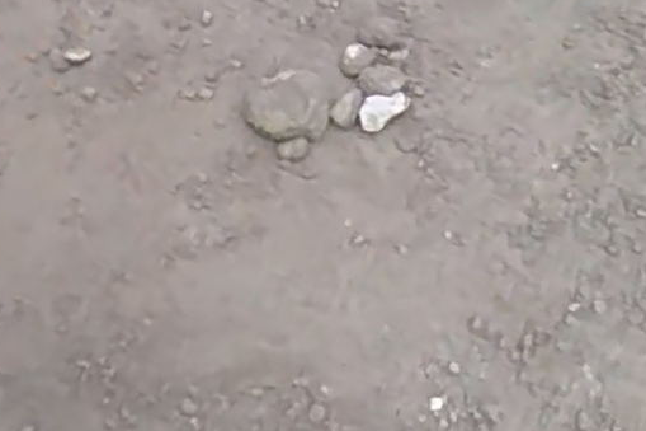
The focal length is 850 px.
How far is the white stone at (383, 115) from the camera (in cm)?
124.0
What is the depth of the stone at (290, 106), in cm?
123.5
